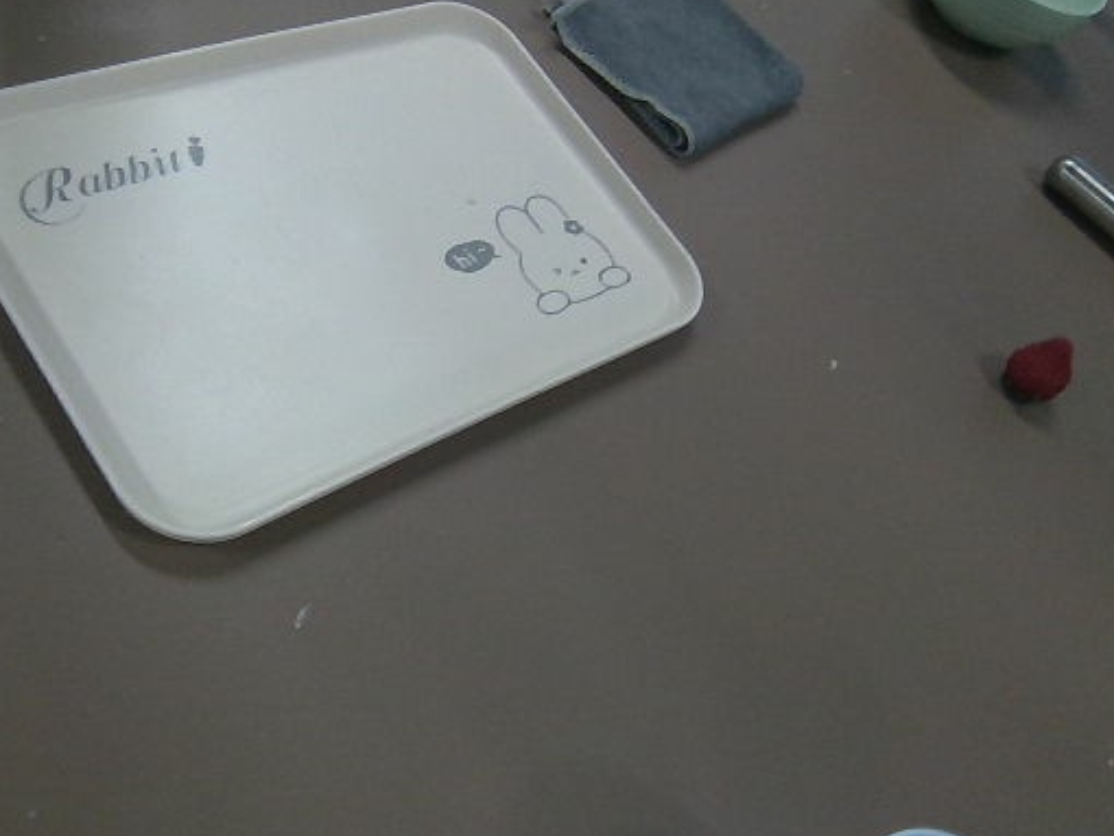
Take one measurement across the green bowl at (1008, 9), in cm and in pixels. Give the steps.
Real size ≈ 10.7 cm
Opposite edges: (940, 9), (1099, 9)
Size in pixels = 1099 - 940 = 159 px
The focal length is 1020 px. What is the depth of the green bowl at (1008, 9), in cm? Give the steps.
Depth = focal length · real size / size in pixels = 1020 · 10.7 / 159 = 68.6 cm
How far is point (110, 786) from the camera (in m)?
0.332
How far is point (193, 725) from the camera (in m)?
0.348
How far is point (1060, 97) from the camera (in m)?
0.715
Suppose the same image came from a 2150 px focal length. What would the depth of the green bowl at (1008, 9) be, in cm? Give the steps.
Depth = focal length · real size / size in pixels = 2150 · 10.7 / 159 = 144.7 cm
